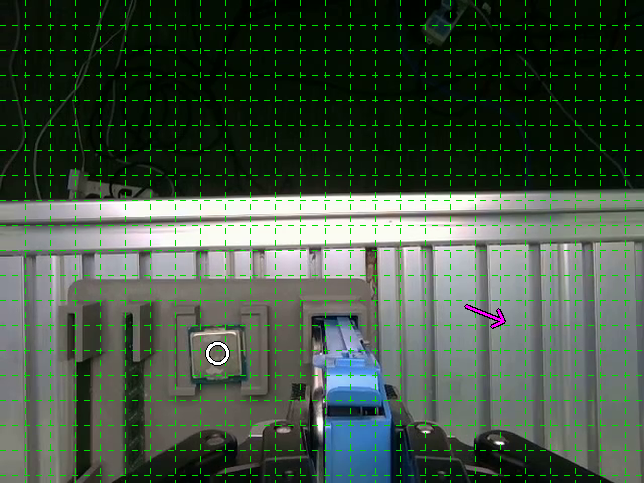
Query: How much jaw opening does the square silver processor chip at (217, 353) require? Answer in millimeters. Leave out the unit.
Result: 36
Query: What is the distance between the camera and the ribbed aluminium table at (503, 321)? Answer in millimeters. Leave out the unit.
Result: 287
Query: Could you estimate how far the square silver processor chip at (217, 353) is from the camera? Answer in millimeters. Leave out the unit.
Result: 259
